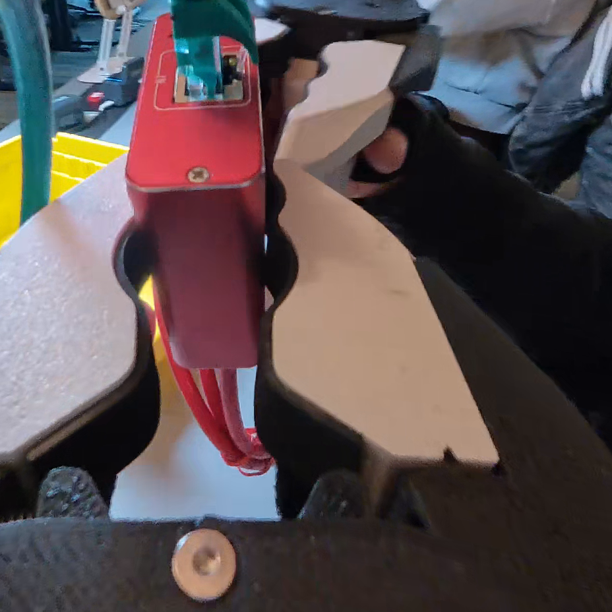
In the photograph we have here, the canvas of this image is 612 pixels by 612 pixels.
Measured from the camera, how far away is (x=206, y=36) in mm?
88

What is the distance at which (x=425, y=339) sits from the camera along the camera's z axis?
0.09 metres

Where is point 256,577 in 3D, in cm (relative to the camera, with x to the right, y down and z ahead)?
(-0.5, 2.4, 5.5)

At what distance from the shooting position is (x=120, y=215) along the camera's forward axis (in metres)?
0.10

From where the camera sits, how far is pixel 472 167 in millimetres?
342

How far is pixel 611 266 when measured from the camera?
414mm

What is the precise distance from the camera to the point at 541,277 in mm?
397

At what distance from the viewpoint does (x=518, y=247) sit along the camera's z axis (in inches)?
14.98

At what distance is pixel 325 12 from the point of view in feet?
0.67

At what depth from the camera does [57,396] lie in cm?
6.8

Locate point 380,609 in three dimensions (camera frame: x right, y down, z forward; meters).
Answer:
(0.005, 0.026, 0.055)
